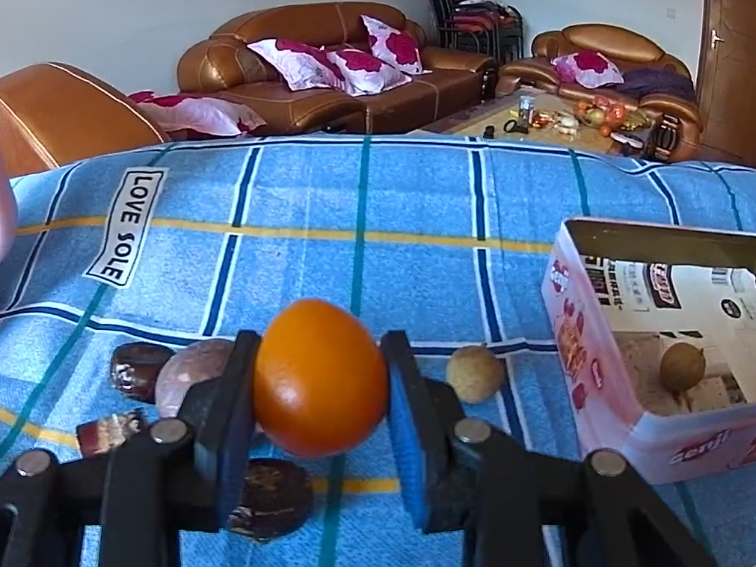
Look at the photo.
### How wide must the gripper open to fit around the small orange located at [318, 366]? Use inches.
1.2 in

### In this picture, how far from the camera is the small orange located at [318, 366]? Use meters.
0.094 m

